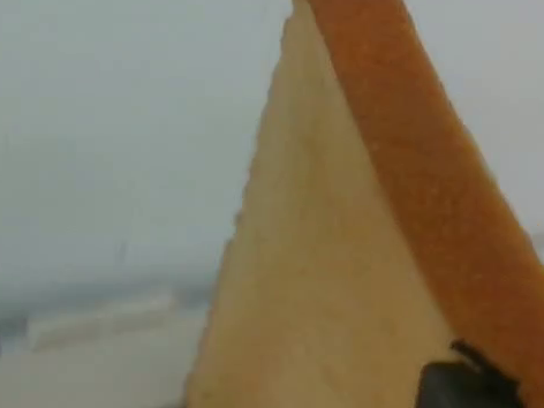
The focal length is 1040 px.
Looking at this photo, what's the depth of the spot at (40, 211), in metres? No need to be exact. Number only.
0.47

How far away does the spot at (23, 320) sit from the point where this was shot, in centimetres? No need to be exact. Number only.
51

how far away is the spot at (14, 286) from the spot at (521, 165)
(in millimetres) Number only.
268

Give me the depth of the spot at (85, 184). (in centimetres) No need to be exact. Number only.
47

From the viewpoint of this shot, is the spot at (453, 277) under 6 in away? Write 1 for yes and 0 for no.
1

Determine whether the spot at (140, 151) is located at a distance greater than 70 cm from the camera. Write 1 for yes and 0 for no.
0

